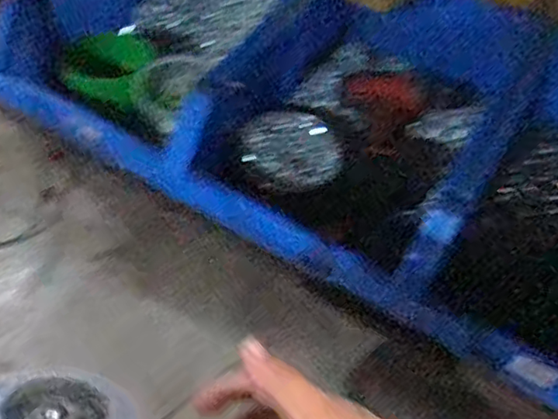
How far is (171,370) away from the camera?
870mm

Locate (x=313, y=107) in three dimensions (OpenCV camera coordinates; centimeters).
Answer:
(4.7, -14.4, 87.1)

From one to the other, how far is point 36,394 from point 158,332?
1.786 feet

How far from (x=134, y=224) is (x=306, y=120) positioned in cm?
27.7

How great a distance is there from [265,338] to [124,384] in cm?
21.9

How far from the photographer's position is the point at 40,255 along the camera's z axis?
0.857 meters

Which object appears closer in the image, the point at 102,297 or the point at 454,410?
the point at 454,410

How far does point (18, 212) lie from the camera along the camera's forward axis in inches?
37.54

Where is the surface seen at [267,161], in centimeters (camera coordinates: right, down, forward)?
(-1.5, -6.1, 77.0)

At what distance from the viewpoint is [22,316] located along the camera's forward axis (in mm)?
846

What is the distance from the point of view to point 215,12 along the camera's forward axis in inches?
37.98

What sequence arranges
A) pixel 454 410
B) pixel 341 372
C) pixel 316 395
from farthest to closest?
pixel 341 372, pixel 454 410, pixel 316 395

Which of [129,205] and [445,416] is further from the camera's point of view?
[129,205]

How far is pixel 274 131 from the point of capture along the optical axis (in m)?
0.796

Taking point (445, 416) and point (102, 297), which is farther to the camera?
point (102, 297)

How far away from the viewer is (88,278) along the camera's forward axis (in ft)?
2.845

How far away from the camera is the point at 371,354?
2.451ft

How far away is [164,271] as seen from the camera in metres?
0.852

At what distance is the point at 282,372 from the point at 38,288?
1.998 feet

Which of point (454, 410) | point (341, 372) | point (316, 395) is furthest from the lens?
point (341, 372)

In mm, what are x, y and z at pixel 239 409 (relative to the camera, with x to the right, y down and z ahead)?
(-27, 135, 414)

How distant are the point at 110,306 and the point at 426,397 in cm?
44.5

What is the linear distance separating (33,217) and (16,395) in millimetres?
678
